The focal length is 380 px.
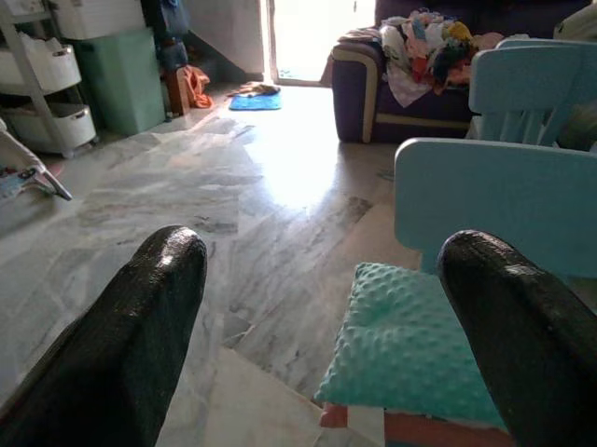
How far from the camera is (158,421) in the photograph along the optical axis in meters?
0.076

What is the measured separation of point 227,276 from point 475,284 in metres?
1.246

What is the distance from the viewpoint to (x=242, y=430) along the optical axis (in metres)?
0.871

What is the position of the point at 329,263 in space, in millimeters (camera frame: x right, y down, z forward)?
(100, 147, 1333)

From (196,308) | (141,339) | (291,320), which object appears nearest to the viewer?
(141,339)

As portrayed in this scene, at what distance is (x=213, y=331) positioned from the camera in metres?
1.100

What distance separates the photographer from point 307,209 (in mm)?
1614

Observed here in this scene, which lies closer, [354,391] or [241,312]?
[354,391]

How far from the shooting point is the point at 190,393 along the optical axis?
944 millimetres

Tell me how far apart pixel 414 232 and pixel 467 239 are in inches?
22.33

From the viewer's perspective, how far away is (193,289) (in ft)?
0.304

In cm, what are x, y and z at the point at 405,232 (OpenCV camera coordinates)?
(17.6, 1.9, 64.4)

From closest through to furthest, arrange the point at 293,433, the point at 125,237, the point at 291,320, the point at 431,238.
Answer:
the point at 431,238 < the point at 293,433 < the point at 291,320 < the point at 125,237

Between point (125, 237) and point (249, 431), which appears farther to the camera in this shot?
point (125, 237)

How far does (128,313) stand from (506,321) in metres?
0.072

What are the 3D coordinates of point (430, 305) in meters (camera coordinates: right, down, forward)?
(0.186, 0.123, 0.548)

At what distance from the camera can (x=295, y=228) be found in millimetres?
1502

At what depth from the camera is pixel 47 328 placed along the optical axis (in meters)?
1.117

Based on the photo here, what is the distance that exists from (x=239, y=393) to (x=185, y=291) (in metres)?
0.961

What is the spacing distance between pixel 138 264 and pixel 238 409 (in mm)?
950

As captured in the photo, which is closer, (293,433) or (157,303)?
(157,303)

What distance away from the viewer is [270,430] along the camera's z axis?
87.1cm

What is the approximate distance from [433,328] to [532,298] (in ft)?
1.595
